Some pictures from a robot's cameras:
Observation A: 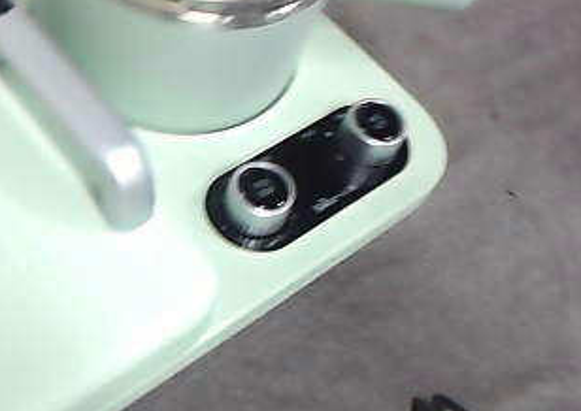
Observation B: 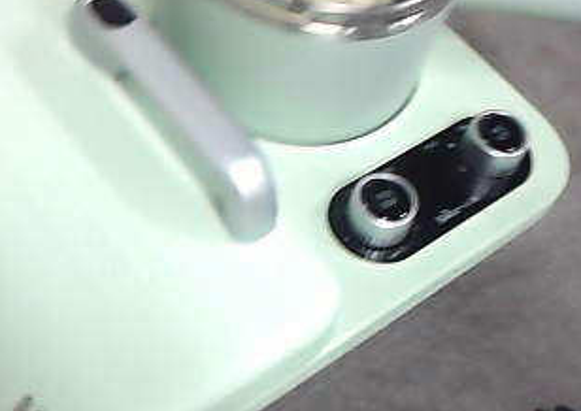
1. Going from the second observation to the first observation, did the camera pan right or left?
right
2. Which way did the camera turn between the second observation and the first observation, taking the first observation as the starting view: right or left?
left
